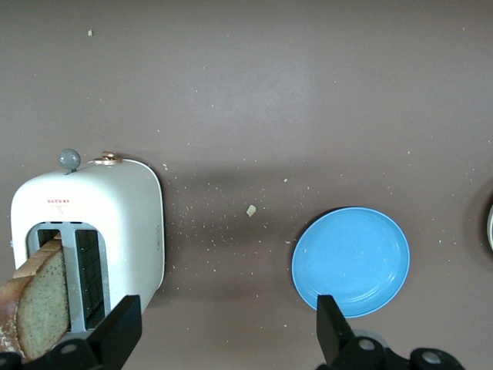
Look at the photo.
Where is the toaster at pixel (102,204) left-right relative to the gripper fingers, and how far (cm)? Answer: 15.0 centimeters left.
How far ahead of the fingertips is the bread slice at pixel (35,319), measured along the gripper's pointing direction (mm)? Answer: Approx. 126 millimeters.
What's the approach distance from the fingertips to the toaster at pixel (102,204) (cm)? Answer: Approx. 16.3 centimeters.
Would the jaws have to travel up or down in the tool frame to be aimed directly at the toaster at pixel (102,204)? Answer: Up.
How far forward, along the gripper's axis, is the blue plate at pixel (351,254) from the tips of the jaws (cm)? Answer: Approx. 33.9 centimeters.
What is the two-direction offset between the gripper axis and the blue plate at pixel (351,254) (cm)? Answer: 18.5 centimeters right, 8.1 centimeters down.
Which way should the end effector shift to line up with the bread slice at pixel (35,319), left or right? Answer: Left.
